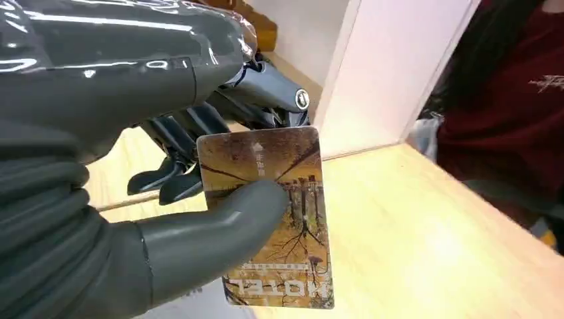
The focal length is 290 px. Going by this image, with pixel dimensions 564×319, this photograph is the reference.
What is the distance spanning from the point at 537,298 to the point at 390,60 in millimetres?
288

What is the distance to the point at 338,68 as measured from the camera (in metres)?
0.304

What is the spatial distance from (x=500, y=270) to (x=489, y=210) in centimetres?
10.6

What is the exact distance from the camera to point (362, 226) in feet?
0.994

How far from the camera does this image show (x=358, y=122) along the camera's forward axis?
0.375 meters

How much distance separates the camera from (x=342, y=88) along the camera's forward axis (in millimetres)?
323

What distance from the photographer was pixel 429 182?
0.399m

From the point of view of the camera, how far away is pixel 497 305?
0.853ft

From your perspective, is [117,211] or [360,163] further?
[360,163]

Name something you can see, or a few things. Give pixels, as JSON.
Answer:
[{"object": "hotel card", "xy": [298, 248]}]

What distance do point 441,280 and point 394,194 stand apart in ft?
0.378

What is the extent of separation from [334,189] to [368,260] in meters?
0.096

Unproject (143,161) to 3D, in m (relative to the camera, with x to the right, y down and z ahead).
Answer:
(-0.155, 0.001, 0.306)

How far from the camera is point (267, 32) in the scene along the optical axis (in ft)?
2.206

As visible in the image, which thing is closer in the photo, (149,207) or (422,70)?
(149,207)

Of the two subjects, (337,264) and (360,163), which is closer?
(337,264)

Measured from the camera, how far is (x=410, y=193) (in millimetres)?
368

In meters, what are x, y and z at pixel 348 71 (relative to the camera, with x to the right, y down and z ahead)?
(0.068, -0.098, 0.312)
